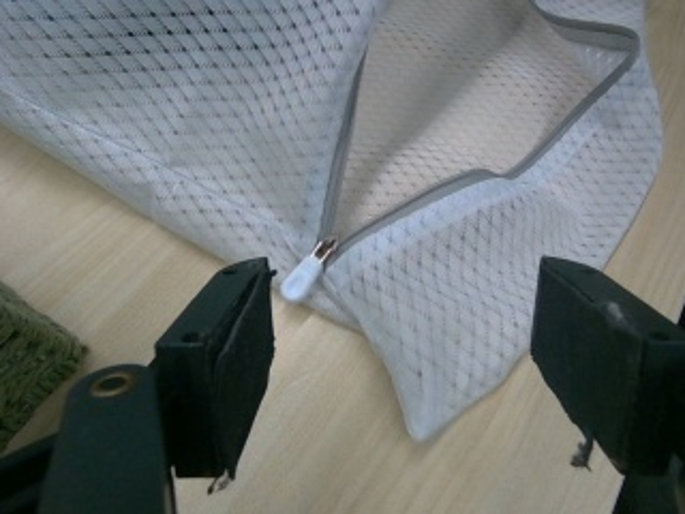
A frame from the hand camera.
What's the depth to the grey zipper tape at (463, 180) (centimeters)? 20.9 centimeters.
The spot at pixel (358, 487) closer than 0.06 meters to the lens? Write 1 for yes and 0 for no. 0
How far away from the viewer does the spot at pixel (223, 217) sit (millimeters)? Its depth is about 186 millimeters.
